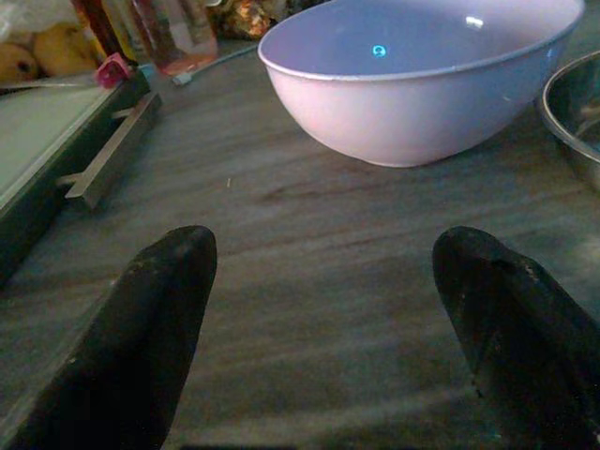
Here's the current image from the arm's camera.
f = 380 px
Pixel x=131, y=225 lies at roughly 194 mm from the camera.
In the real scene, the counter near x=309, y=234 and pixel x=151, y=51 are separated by 315 mm, point to point.
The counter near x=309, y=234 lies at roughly 165 mm from the camera.
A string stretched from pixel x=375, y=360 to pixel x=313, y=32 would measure 193 mm.
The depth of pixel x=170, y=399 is 70 mm.
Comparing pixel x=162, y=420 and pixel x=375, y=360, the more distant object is pixel x=375, y=360.
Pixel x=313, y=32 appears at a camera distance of 228 mm.
